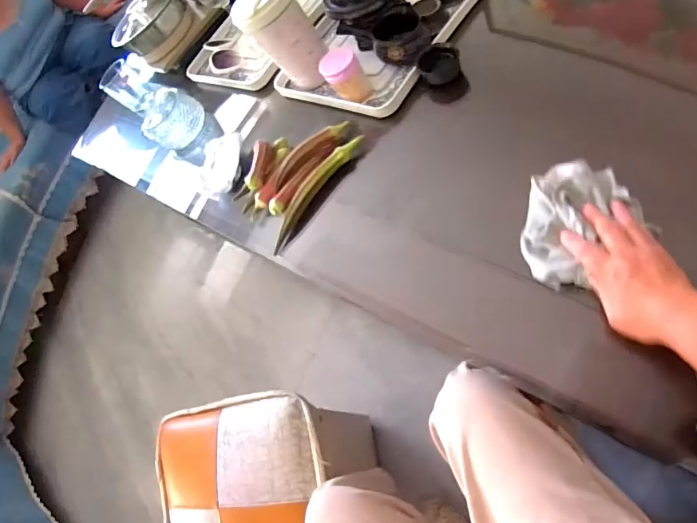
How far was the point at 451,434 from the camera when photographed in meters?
0.521

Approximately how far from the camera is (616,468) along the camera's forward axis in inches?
30.23

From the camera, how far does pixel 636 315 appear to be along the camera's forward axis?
386 millimetres

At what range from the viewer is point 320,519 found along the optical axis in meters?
0.586

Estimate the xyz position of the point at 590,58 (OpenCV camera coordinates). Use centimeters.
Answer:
(86.8, -83.4, 164.0)

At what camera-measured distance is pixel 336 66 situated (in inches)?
24.53

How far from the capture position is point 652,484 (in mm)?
718

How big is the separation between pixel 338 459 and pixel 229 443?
0.704 ft

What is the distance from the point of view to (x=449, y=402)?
546mm

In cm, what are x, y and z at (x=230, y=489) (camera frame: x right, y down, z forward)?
(-20.9, 34.7, 71.7)

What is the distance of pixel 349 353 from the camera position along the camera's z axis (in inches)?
43.82

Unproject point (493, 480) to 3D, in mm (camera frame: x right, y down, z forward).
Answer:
(149, 235, 474)

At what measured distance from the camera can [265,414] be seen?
2.453 feet
